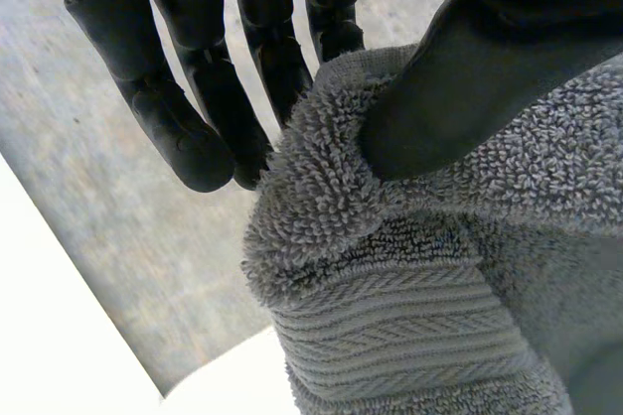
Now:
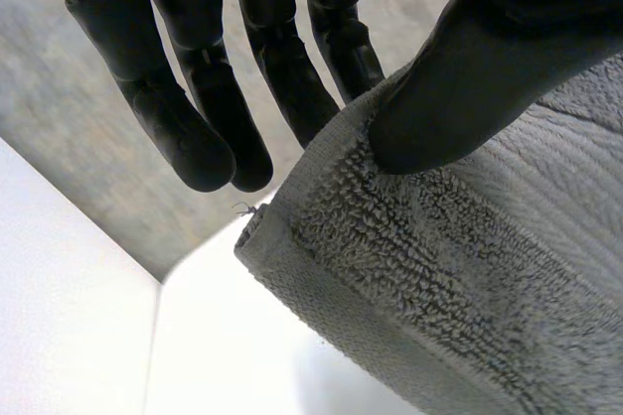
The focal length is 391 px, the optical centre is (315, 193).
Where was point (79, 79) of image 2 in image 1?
[134, 209]
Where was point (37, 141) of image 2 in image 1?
[90, 255]
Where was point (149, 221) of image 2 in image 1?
[165, 335]
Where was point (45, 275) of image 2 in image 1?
[60, 377]
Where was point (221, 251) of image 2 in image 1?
[221, 373]
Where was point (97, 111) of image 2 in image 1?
[142, 235]
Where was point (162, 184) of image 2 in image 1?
[182, 301]
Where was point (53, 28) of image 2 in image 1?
[123, 170]
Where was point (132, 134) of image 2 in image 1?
[166, 256]
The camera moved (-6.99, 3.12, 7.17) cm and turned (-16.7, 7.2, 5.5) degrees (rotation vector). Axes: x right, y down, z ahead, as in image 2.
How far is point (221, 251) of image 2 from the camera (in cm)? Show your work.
Match in image 1: (221, 373)
Lens distortion: small
Corrected for the turn = (221, 373) rotated by (16.7, -7.2, -5.5) degrees = (190, 262)
Parallax in x = 190 - 221 = -31 px
Pixels from centre = 190 - 315 = -125 px
Depth = (focal length * move right - pixels from centre * move ahead) / parallax = (391 * (-6.99) - (-125) * 7.17) / (-31) = (-2733.09 - (-896.25)) / (-31) = -1836.84 / (-31) = 59.3 cm
